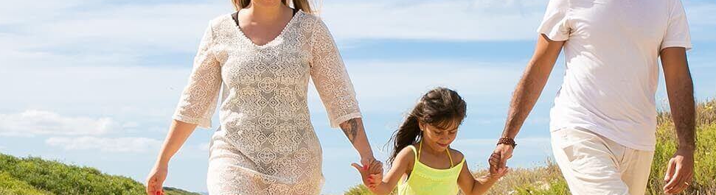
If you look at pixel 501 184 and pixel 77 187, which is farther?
pixel 77 187

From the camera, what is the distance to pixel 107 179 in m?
31.4

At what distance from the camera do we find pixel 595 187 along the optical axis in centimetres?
413

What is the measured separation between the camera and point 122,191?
28.9 metres

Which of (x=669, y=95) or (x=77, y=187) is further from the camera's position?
(x=77, y=187)

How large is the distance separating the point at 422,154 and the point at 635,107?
1.20 m

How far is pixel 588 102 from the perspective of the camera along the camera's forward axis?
425 centimetres

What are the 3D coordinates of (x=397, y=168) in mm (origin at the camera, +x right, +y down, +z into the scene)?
(208, 369, 4917)

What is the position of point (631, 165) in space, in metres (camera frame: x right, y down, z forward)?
(1.27, 0.32, 4.34)

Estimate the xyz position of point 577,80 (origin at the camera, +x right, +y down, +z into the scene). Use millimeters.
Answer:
(1015, -78, 4336)

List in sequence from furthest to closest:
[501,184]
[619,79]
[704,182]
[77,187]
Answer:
[77,187]
[501,184]
[704,182]
[619,79]

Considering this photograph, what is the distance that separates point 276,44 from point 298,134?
1.44 ft

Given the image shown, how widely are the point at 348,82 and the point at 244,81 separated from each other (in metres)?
0.52

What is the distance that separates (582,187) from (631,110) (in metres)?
0.42

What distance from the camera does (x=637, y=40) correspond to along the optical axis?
4317mm

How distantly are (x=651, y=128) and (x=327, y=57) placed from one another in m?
1.58

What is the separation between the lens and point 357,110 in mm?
4623

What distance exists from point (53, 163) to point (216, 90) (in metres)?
28.5

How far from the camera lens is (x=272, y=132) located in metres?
4.43

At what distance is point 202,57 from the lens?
4757 millimetres

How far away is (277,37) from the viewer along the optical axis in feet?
15.0

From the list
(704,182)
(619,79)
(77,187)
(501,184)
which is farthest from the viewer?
(77,187)

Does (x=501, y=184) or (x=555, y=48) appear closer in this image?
(x=555, y=48)
